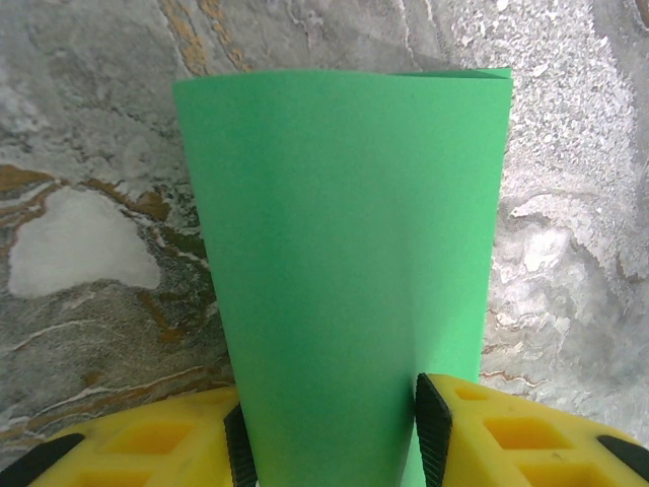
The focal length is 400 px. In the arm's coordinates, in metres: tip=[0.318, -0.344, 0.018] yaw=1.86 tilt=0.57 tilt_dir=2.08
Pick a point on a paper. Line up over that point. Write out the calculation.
Paper: at (345, 224)
Spot straight below the gripper: (335, 393)
Error right in the image ≈ -0.004 m
Error up in the image ≈ 0.044 m
Image right, in the arm's axes = (cos(yaw), sin(yaw)) = (cos(1.86), sin(1.86)) = (-0.285, 0.958)
Image up, in the arm's axes = (-sin(yaw), cos(yaw)) = (-0.958, -0.285)
Move = error right × image right + error up × image up = -0.004 × (-0.285, 0.958) + 0.044 × (-0.958, -0.285) = (-0.041, -0.016) m
Goal = tip + move = (0.318, -0.344) + (-0.041, -0.016) = (0.277, -0.360) m
Distance to move = √((-0.041)² + (-0.016)²) = 0.044 m
Lined up before the move (within 0.02 m)? 0.044 ≥ 0.02, so no
